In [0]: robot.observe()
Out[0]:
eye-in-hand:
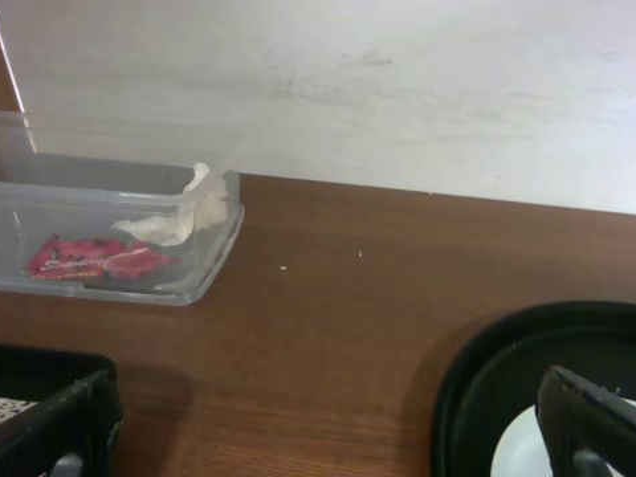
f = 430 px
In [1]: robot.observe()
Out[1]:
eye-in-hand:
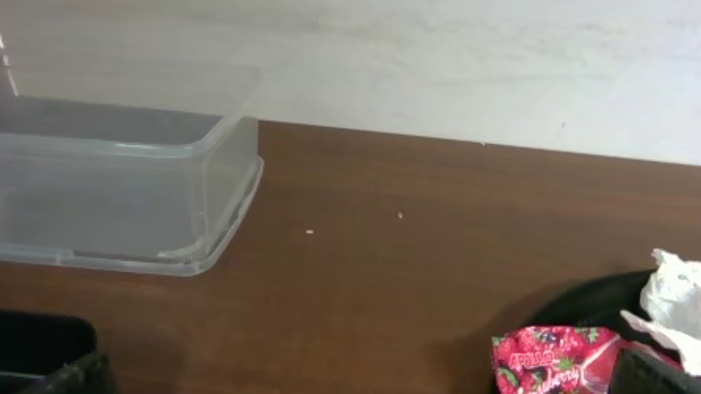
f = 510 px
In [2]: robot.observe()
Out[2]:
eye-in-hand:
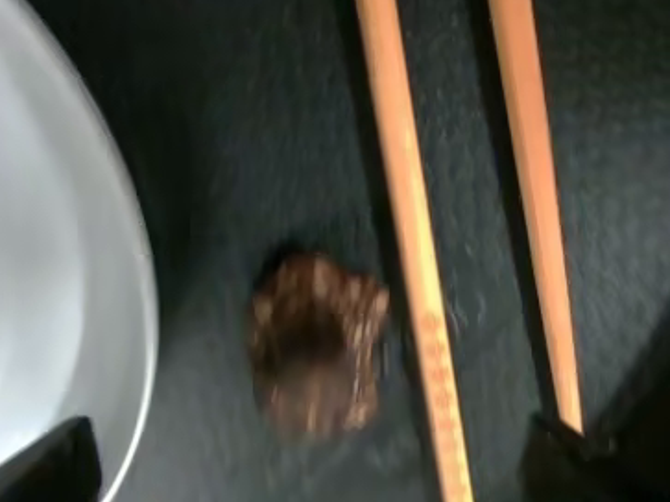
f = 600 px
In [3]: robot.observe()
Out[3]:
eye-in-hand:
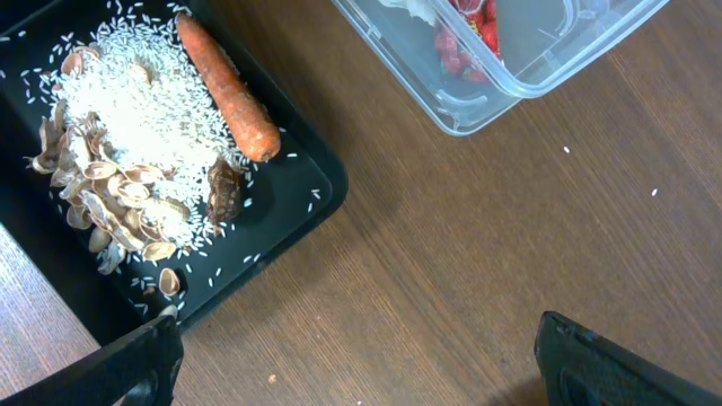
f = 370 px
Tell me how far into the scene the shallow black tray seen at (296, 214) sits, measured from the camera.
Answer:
Approximately 11.0 inches
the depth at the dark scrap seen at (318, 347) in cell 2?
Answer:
Approximately 5.5 inches
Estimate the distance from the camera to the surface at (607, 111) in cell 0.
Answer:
Approximately 21.1 inches
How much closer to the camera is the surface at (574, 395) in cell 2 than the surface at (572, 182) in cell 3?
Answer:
6.2 inches
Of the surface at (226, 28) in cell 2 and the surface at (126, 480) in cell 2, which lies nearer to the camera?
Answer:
The surface at (226, 28) in cell 2
